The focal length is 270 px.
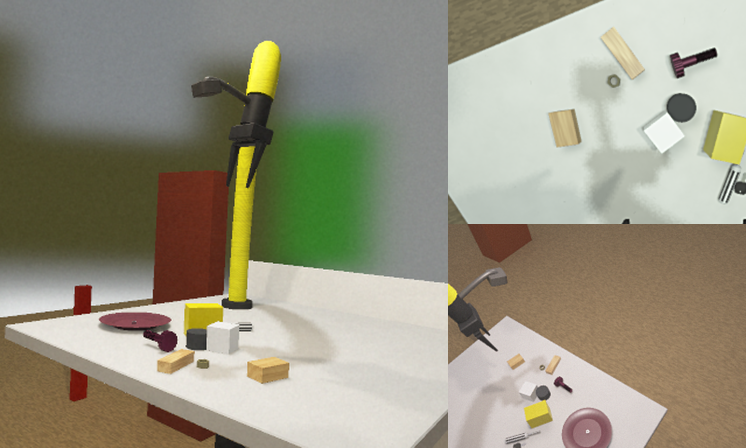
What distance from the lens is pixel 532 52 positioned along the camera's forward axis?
0.488 meters

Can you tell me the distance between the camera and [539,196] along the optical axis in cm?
51.0

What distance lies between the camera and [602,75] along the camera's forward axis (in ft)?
1.543

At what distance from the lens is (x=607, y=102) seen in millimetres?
473

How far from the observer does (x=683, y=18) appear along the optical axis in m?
0.438

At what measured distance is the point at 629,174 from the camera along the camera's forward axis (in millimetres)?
475

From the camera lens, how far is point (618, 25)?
18.07 inches

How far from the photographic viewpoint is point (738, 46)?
1.391ft

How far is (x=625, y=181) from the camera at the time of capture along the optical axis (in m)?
0.478
